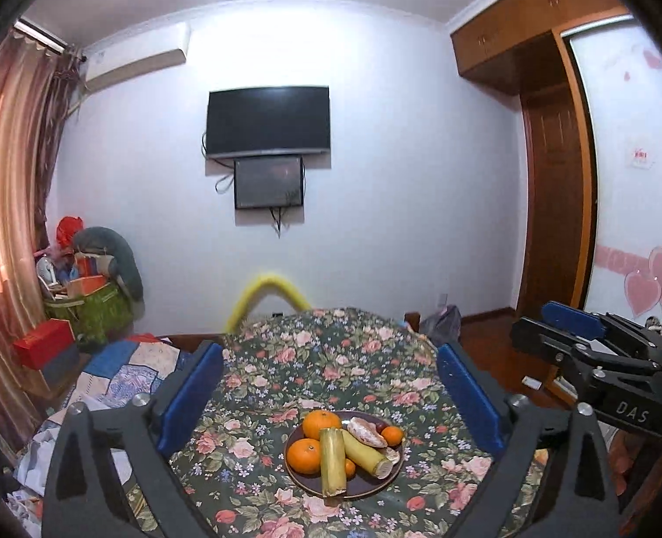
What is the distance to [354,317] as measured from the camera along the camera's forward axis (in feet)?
2.926

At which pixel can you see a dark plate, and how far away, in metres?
[365,489], 0.291 metres

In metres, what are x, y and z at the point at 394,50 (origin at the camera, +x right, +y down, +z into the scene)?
(0.451, -1.539, 1.394)

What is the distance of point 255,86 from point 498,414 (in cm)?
170.4

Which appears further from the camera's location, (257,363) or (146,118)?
(146,118)

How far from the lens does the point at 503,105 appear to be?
1.636 m

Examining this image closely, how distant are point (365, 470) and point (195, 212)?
154.9cm

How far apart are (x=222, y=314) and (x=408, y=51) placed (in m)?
2.257

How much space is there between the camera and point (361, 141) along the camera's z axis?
5.008 ft

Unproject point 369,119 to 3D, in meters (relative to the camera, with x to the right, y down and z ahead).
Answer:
(0.240, -0.942, 1.499)

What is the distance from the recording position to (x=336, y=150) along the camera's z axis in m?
1.514

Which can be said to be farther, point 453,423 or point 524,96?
point 524,96

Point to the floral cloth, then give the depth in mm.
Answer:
(331,362), 706 mm

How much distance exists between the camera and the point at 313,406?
51.9 centimetres

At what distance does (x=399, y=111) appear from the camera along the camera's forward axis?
151.8 centimetres

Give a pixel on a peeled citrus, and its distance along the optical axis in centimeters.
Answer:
[366,432], 34.5 centimeters

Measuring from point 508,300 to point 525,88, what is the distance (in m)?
1.921

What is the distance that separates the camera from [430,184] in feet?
5.501

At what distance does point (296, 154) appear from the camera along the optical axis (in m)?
1.430

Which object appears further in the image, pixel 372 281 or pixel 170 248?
pixel 372 281
